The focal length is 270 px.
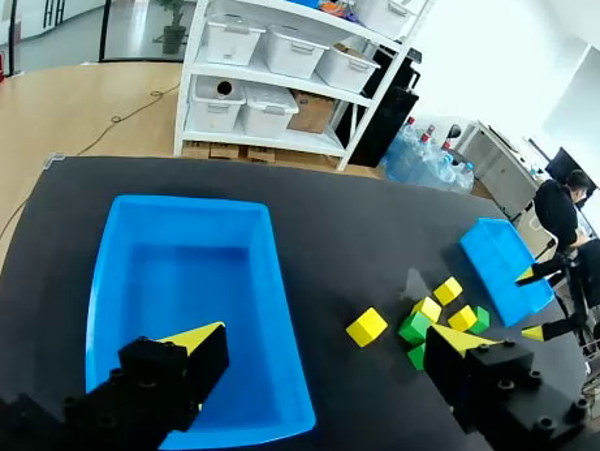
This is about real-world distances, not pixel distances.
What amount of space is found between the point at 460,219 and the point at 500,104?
2513mm

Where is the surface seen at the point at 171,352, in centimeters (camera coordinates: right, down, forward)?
(-4.2, 4.0, 7.5)

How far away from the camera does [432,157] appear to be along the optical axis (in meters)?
1.716

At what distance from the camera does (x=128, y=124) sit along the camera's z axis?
1.449m

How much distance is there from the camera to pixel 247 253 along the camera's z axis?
1.071 ft

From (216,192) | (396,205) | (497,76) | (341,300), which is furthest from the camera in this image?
(497,76)

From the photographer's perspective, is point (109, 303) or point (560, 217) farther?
point (560, 217)

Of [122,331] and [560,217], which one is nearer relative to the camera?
[122,331]

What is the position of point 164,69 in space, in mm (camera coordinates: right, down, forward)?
(-1330, -1473, 2086)

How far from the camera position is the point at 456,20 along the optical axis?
1.440 meters

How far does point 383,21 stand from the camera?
1.122 meters

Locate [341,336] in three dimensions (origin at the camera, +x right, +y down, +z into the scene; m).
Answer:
(0.047, 0.130, 0.299)

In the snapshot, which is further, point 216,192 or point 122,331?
point 216,192

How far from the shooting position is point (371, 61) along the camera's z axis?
1.340 meters

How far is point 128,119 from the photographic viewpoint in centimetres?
147.9

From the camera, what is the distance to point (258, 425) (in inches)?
8.02

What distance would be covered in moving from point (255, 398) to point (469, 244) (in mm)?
490

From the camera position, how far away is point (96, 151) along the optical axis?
1.224 metres

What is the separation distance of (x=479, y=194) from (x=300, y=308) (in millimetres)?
2794

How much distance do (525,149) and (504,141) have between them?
67.5 cm

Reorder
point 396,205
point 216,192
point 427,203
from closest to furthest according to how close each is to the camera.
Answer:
point 216,192
point 396,205
point 427,203

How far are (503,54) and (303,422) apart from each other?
291.6 centimetres

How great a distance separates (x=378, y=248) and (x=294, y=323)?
198 millimetres
